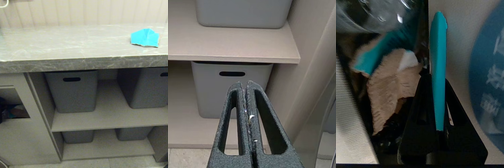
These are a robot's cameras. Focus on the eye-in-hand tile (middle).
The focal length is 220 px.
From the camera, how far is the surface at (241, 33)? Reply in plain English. 21.9 inches from the camera.
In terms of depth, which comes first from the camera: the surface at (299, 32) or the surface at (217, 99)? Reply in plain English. The surface at (299, 32), it seems.
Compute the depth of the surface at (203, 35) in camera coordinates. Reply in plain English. The depth is 21.0 inches.
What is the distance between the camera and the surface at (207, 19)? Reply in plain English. Close to 21.3 inches.
